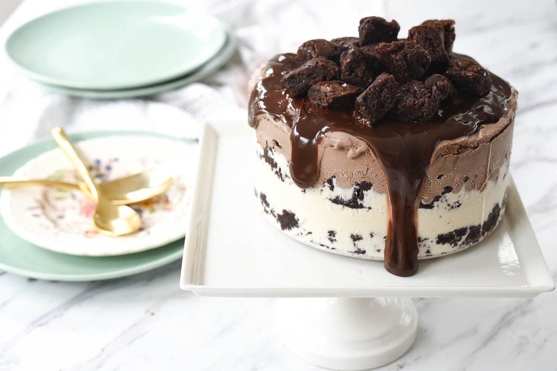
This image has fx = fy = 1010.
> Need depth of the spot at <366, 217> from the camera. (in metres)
0.724
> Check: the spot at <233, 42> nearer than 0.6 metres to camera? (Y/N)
N
